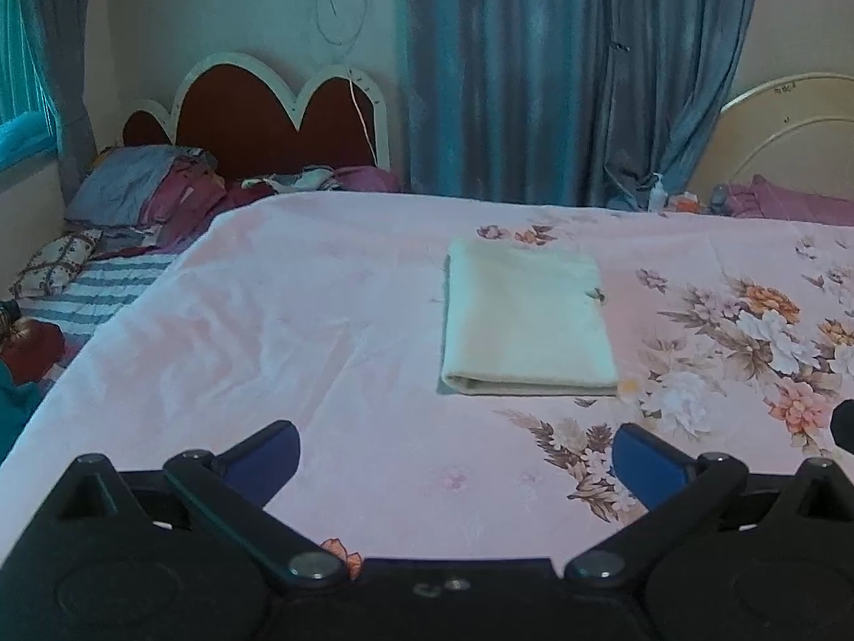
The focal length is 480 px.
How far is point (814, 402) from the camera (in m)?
0.42
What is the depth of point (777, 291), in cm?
62.1
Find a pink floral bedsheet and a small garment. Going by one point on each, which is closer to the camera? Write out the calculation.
Pink floral bedsheet: pixel (306, 312), depth ≈ 57.0 cm
Small garment: pixel (525, 330), depth ≈ 50.4 cm
Comparison: 50.4 < 57.0
Answer: small garment
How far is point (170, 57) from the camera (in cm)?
170.8
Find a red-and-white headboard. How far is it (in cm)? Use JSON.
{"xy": [234, 107], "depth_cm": 179.2}
